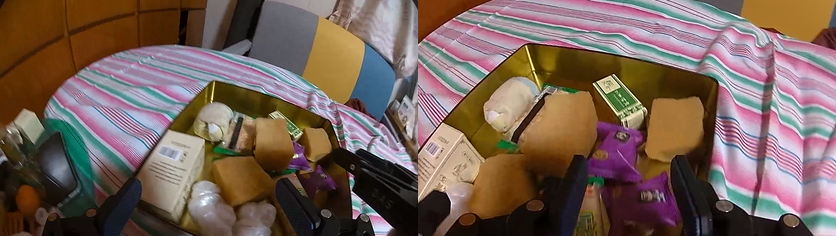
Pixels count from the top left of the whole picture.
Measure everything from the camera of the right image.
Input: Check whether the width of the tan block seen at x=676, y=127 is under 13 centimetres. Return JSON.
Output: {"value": true}
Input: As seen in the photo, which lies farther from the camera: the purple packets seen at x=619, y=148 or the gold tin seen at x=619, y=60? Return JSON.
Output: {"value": "gold tin"}
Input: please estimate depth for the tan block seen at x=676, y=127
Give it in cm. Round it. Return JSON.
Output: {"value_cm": 22}
